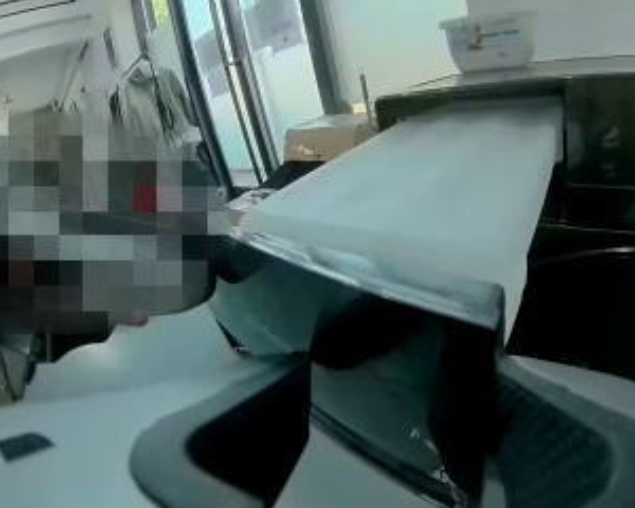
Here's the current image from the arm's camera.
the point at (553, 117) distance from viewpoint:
0.6 feet
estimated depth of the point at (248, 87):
7.1 feet
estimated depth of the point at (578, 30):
1.9 feet
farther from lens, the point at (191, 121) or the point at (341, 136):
the point at (191, 121)
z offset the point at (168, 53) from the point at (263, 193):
4.6 feet
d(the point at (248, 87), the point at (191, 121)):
3.0 feet
